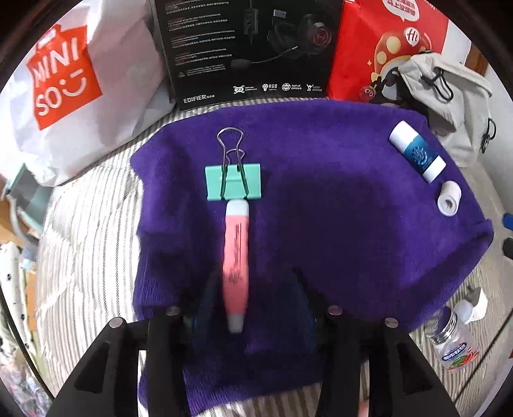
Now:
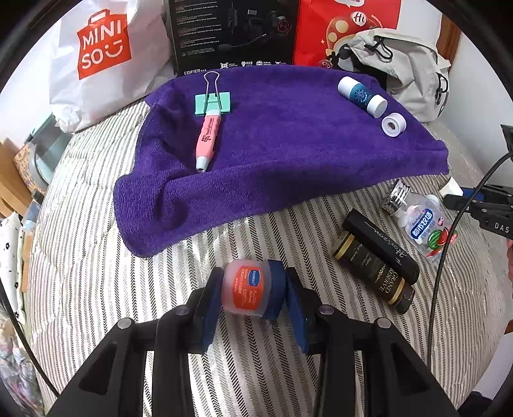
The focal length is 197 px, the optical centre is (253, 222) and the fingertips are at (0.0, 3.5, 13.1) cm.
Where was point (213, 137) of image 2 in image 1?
[245, 269]
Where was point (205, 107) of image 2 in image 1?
[222, 188]
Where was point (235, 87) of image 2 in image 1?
[263, 137]
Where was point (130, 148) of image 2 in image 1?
[123, 239]
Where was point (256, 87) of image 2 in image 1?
[292, 137]
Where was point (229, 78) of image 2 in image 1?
[255, 123]
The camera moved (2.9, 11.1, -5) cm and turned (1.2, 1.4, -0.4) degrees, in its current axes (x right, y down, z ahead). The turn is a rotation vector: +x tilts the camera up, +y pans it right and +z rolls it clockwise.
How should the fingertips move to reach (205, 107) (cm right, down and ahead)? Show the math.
Same point in image 1: (222, 188)
Lens distortion: too large to triangulate
Depth: about 19.4 cm
Right of the camera: about -5.5 cm
Down from the camera: about -13.2 cm
Offset = (right, down, depth) - fingertips = (-5.5, -13.2, 19.4) - (0.0, 3.5, 13.1) = (-5.5, -16.7, 6.3) cm
Between the fingers? no
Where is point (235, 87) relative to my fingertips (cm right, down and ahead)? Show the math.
Same point in image 1: (263, 137)
Lens distortion: too large to triangulate
Depth: about 22.4 cm
Right of the camera: about -2.5 cm
Down from the camera: about -18.6 cm
Offset = (right, down, depth) - fingertips = (-2.5, -18.6, 22.4) - (0.0, 3.5, 13.1) = (-2.5, -22.1, 9.3) cm
Between the fingers? no
